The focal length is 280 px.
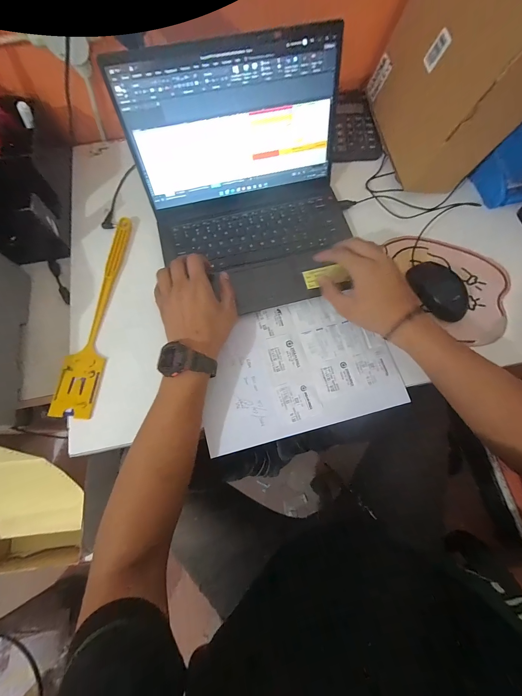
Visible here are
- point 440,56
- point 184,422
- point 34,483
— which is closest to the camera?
point 184,422

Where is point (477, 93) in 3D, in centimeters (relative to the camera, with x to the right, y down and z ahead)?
(29.5, -34.6, 38.2)

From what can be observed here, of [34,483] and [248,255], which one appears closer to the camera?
[248,255]

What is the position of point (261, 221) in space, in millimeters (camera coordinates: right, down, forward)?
(0, -221, 491)

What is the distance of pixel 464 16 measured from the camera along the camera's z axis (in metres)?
0.369

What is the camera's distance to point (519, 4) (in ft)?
1.021

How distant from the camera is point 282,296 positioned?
18.08 inches

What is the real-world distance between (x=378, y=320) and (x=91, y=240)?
49.3cm

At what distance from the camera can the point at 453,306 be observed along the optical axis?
16.40 inches

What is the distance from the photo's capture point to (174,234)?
48.1cm

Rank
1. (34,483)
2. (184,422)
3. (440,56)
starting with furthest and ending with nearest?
(34,483) > (440,56) > (184,422)

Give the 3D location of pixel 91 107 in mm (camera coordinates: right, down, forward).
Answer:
(-309, -437, 511)

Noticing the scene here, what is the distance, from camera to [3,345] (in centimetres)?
40.8

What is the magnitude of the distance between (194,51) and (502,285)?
55.7cm

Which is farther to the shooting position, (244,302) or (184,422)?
(244,302)

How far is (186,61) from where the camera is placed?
1.185ft

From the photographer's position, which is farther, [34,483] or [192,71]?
[34,483]

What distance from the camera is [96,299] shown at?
454mm

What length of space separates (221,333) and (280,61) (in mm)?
378

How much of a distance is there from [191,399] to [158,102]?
1.333 ft

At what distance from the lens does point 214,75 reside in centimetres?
37.7

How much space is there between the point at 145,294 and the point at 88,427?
224 millimetres

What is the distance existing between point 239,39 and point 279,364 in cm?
42.7
